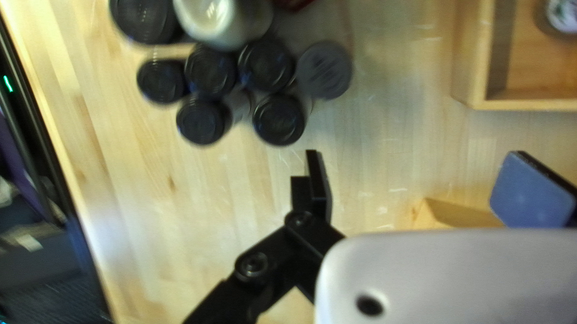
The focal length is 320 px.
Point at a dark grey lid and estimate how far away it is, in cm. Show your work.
Pixel: (323, 73)
Endpoints: (320, 97), (328, 41)
Apparent size = √((328 - 320)² + (97 - 41)²) = 57 px
Physical size ≈ 4.1 cm
Distance from the camera = focal length × physical size / apparent size = 320 × 4.1 / 57 = 23.0 cm
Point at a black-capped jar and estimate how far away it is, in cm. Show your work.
Pixel: (267, 63)
Endpoints: (238, 60), (294, 69)
Apparent size = √((294 - 238)² + (69 - 60)²) = 57 px
Physical size ≈ 4.5 cm
Distance from the camera = focal length × physical size / apparent size = 320 × 4.5 / 57 = 25.3 cm
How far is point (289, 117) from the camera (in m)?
0.253
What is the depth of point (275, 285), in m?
0.107
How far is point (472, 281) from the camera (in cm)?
7.2
